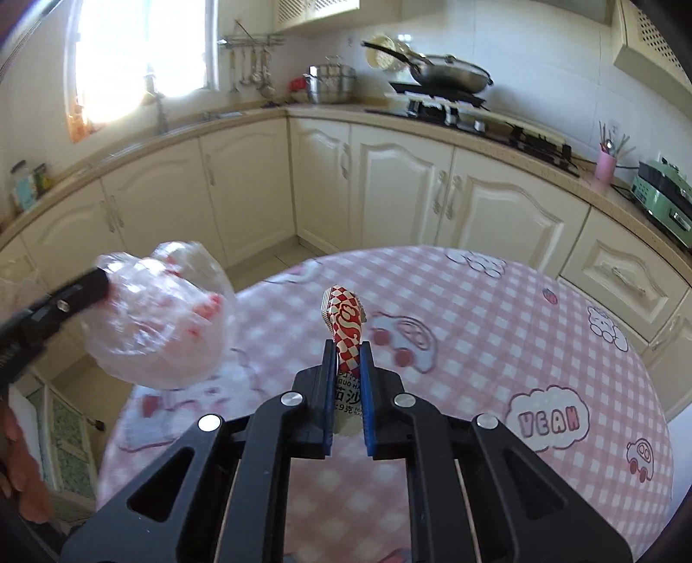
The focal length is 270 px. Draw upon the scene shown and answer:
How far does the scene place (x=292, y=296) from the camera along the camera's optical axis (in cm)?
24.6

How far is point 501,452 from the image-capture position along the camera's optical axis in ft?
0.155

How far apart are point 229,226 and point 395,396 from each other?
4.107ft

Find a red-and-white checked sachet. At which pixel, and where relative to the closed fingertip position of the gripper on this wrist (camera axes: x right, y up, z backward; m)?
[346, 321], offset (-0.001, 0.019, 0.009)

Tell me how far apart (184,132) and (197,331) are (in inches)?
41.17

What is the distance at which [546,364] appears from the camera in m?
0.182

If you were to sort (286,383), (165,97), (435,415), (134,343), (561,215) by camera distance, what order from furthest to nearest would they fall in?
(165,97) → (561,215) → (286,383) → (134,343) → (435,415)

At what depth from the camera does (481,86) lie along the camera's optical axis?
2.296 ft

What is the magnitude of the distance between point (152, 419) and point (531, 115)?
1.378m

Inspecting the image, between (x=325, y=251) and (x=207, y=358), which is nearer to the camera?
(x=207, y=358)

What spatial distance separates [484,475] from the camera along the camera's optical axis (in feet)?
0.146

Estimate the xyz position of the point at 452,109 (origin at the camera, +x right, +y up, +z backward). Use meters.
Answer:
(0.369, 0.591, -0.723)

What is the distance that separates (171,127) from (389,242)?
1324 mm

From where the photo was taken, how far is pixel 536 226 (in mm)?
562

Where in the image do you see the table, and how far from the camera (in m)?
(497, 347), 0.201 m

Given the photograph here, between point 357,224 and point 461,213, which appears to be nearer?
point 461,213

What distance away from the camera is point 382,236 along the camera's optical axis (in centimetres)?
102.1

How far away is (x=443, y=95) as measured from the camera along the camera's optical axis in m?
0.714

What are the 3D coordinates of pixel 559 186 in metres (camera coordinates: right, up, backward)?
(0.520, 0.232, -0.460)
